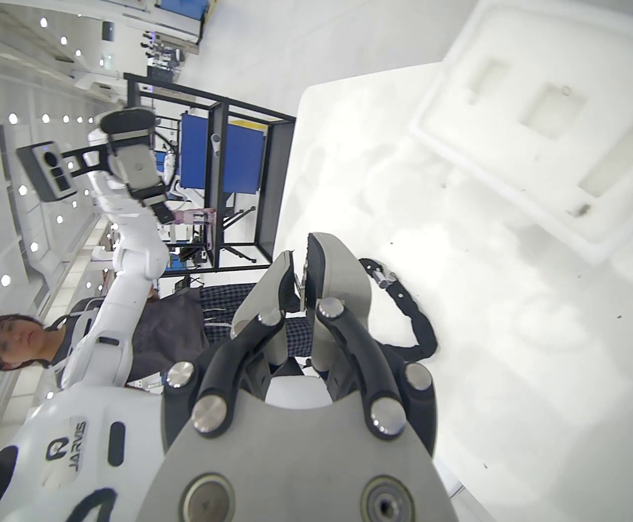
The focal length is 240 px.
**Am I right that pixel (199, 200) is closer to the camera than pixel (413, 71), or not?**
no

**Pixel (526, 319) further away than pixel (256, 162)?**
no

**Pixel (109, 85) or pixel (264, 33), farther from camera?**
I think pixel (109, 85).

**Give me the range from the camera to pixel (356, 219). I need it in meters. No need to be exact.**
I'd estimate 0.5m.

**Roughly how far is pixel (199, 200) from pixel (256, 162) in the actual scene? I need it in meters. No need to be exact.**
Around 0.9m.

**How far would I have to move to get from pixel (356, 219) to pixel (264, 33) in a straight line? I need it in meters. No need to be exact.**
Roughly 2.9m in a straight line.

